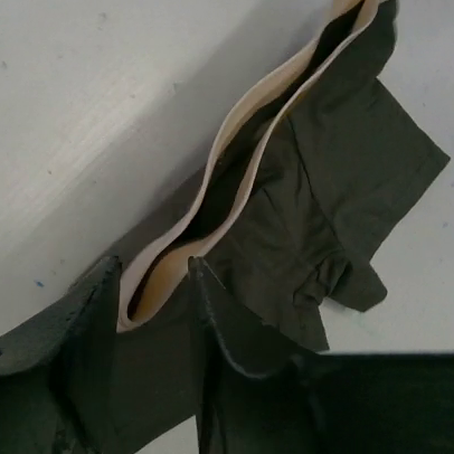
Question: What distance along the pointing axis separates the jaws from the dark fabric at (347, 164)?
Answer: 6 inches

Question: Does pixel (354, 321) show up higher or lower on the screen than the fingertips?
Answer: lower

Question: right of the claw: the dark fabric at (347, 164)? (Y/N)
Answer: Y

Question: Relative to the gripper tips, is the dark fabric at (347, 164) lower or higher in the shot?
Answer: higher

